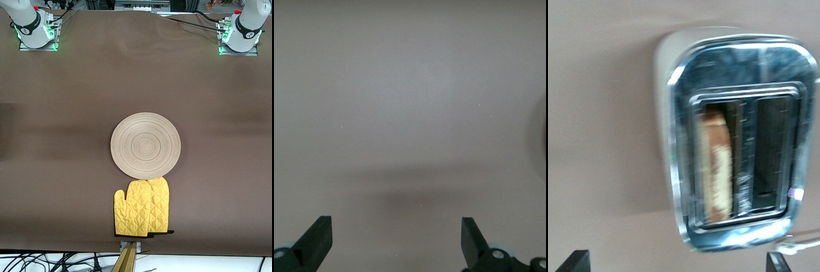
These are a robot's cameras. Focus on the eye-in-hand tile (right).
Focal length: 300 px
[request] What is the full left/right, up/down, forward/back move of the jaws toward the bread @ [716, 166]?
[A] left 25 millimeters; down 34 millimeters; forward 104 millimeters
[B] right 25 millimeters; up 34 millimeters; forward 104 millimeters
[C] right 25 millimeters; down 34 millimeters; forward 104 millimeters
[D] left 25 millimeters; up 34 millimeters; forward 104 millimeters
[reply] [B]
